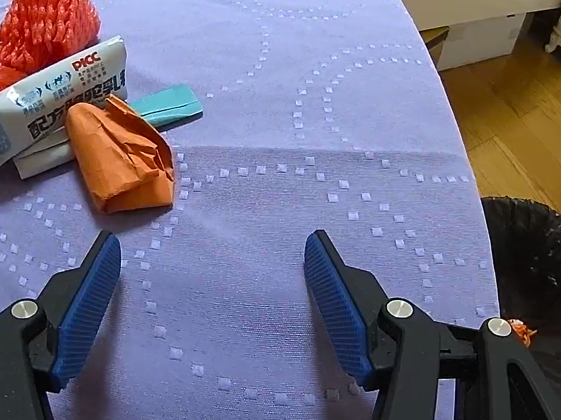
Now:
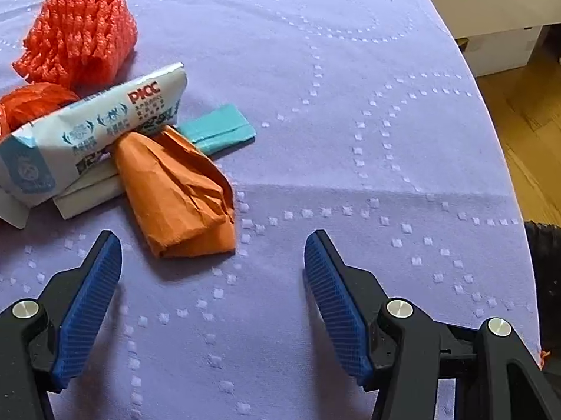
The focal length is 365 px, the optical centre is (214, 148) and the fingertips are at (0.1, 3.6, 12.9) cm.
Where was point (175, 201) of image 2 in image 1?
[114, 158]
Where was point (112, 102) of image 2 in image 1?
[59, 71]
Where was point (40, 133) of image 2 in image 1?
out of view
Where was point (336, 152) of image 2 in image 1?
[275, 117]
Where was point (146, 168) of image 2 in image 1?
[90, 131]
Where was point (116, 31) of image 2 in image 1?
[75, 18]
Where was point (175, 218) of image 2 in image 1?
[114, 173]
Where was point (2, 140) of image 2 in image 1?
out of view
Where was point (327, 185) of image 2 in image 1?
[263, 145]
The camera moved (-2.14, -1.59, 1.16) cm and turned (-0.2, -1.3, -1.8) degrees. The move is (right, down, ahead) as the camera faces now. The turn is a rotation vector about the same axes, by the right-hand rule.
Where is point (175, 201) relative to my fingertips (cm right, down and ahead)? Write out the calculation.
Same point in image 1: (114, 158)
Lens distortion: small
With the camera's turn undone = (114, 158) rotated by (0.2, 1.3, 1.8) degrees = (123, 154)
Disparity in x = 123 - 175 = -52 px
Pixels from centre = 123 - 214 = -91 px
Depth = (focal length * move right - pixels from centre * move ahead) / disparity = (365 * (-2.14) - (-91) * 1.16) / (-52) = (-781.1 - (-105.56)) / (-52) = -675.54 / (-52) = 13.0 cm
Right of the camera = (x - centre x) * depth / focal length = (175 - 214) * 13.0 / 365 = -1.4 cm
Down from the camera = (y - centre y) * depth / focal length = (201 - 148) * 13.0 / 365 = 1.9 cm
From the fingertips = (right, down, depth) - fingertips = (-1.4, 1.9, 13.0) - (0.1, 3.6, 12.9) = (-1.5, -1.7, 0.1) cm
Would closing now pinch that exact spot? maybe
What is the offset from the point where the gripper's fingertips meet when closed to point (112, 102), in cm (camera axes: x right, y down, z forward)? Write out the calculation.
Same point in image 1: (59, 71)
Lens distortion: too large to triangulate
Depth by eye ≈ 13.8 cm
Right of the camera ≈ -4.0 cm
Down from the camera ≈ -1.8 cm
From the fingertips = (right, down, depth) - fingertips = (-4.0, -1.8, 13.8) - (0.1, 3.6, 12.9) = (-4.1, -5.4, 0.9) cm
Would closing now pinch that exact spot? no
